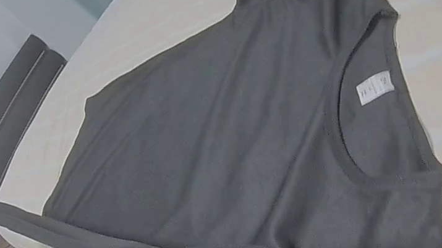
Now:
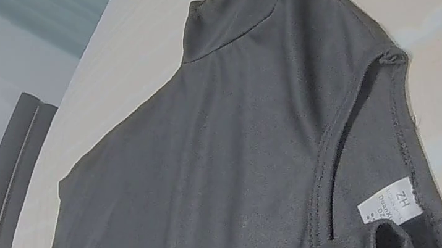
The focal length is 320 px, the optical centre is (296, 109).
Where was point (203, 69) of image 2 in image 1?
[253, 13]
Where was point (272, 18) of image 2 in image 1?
out of view
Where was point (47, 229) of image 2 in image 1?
[64, 141]
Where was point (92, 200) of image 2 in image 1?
[128, 107]
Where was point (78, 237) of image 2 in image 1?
[108, 136]
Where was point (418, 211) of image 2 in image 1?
[391, 88]
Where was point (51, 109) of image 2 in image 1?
[56, 55]
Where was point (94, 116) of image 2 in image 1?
[130, 50]
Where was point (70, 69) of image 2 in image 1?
[81, 22]
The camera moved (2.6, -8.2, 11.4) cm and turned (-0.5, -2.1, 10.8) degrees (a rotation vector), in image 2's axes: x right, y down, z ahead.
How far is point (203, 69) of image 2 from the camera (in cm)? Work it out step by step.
Same point in image 1: (253, 13)
Lens distortion: small
Without the rotation = (253, 13) rotated by (0.5, 2.1, -10.8) degrees = (247, 19)
Disparity in y = 19 - 69 = -50 px
Pixels from centre = 19 - 109 = -90 px
Depth = (focal length × move down - pixels from centre × move ahead) / disparity = (320 × (-8.2) - (-90) × 11.4) / (-50) = (-2624 - (-1026)) / (-50) = -1598 / (-50) = 32.0 cm
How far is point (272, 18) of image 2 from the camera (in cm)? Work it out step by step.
Same point in image 1: out of view, so can't triangulate
Depth by eye ≈ 26.2 cm
